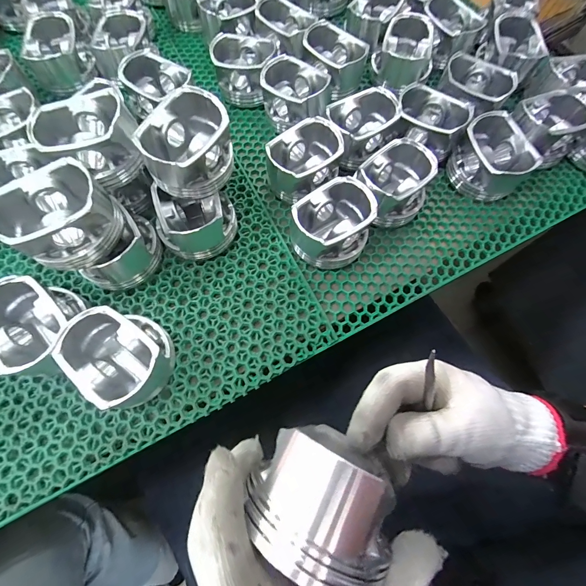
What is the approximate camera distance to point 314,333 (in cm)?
29.2

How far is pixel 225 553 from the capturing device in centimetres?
12.7

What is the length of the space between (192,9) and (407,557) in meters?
0.59

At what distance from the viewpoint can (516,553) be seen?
0.792 ft

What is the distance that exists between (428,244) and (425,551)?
257 millimetres

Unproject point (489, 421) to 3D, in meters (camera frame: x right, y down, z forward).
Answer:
(0.119, 0.078, 0.191)

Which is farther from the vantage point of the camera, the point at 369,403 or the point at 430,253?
the point at 430,253

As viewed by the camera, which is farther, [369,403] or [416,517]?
[416,517]

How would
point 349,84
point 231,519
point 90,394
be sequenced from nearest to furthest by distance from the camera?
point 231,519, point 90,394, point 349,84

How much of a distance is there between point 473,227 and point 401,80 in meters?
0.21

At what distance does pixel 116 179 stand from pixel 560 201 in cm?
45.3

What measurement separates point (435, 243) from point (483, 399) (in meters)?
0.17

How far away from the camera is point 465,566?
24.5cm

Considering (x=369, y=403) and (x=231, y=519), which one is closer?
(x=231, y=519)

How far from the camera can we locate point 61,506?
1.480 ft

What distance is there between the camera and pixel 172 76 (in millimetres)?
350

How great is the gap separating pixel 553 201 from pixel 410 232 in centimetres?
16.4

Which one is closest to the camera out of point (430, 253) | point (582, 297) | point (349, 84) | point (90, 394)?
point (90, 394)

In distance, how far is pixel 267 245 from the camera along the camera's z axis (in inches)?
12.71

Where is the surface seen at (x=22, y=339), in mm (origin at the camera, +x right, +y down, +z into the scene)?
(-223, 39, 261)

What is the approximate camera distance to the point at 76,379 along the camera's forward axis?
23.2 cm

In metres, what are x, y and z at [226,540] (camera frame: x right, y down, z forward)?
(-0.027, 0.100, 0.128)

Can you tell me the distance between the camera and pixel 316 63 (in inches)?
14.76
